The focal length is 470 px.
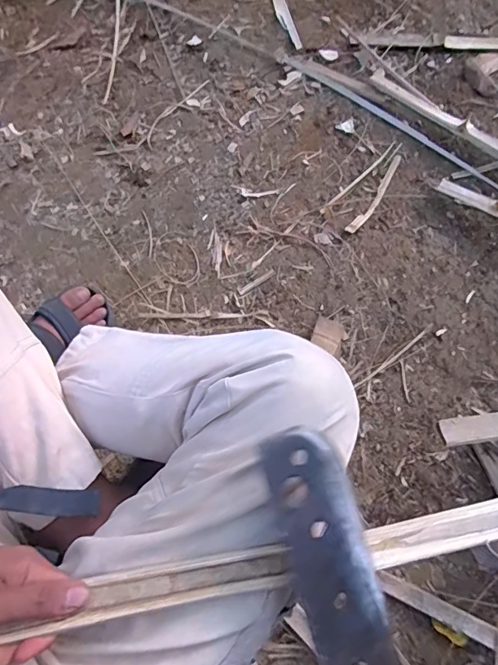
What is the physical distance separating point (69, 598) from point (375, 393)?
0.51 metres

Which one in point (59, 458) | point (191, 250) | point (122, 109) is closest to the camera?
point (59, 458)

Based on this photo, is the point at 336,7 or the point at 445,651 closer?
the point at 445,651

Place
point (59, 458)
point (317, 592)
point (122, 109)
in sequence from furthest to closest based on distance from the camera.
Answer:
point (122, 109) > point (59, 458) > point (317, 592)

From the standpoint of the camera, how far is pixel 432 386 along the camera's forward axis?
725 millimetres

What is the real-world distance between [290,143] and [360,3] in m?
0.40

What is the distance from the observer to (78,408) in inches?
19.08

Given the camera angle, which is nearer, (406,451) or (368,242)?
(406,451)

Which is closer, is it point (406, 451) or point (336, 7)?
point (406, 451)

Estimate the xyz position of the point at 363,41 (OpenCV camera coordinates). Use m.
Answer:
(0.230, -0.584, 0.925)

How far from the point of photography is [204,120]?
2.768ft

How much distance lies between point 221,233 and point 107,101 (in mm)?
349

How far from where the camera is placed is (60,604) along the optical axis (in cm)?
31.1

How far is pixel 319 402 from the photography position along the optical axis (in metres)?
0.36

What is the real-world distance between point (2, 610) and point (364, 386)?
0.54 metres

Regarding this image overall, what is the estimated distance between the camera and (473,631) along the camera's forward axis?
60.0 cm

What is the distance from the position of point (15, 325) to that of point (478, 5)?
112.2 cm

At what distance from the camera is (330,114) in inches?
34.21

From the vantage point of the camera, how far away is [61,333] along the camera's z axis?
639 mm

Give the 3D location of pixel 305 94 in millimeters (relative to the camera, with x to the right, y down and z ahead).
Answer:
(107, -453, 877)

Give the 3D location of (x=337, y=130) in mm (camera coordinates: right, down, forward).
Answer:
(165, -375, 861)

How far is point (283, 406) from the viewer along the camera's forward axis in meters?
0.36

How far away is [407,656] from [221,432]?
46.0 centimetres
